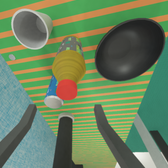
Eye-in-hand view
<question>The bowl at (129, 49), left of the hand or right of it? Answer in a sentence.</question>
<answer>Relative to the end effector, the bowl at (129, 49) falls on the right.</answer>
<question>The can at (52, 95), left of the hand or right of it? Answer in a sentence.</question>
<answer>Relative to the end effector, the can at (52, 95) falls on the left.</answer>
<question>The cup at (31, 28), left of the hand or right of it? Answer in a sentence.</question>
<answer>Relative to the end effector, the cup at (31, 28) falls on the left.</answer>
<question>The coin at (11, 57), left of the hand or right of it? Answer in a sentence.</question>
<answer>Relative to the end effector, the coin at (11, 57) falls on the left.</answer>
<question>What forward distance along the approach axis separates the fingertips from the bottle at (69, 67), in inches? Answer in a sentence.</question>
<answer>Along the tool axis, the bottle at (69, 67) sits beyond the tool tip by 2.1 inches.</answer>
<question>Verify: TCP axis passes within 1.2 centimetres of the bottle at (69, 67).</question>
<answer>no</answer>
